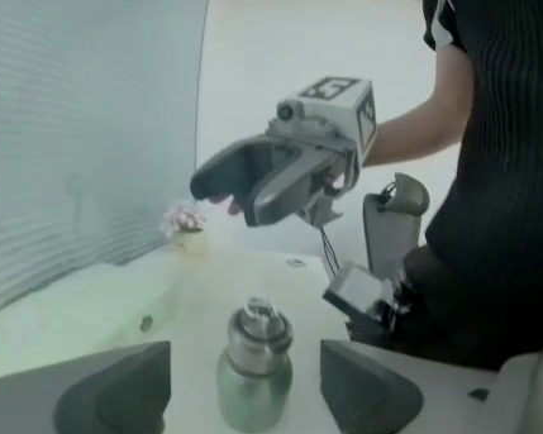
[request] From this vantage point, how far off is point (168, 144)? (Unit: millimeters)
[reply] 677
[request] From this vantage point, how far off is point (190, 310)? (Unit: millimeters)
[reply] 318
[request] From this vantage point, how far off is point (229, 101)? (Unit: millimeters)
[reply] 865
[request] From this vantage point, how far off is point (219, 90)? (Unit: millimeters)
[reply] 860
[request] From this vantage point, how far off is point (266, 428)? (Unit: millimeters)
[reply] 119
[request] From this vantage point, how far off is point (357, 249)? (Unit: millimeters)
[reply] 881
